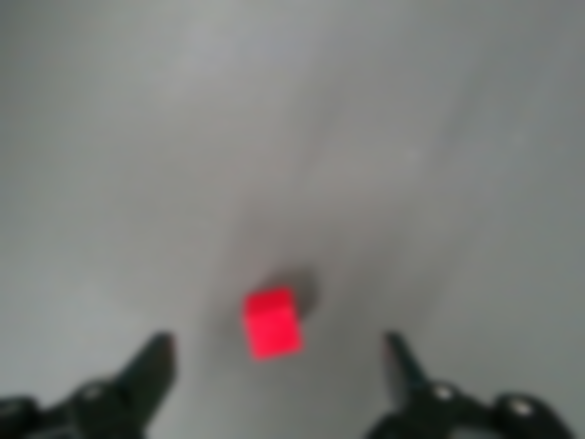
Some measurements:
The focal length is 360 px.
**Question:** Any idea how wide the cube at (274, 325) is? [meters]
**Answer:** 0.035 m

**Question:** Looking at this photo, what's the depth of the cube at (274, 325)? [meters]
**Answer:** 0.242 m

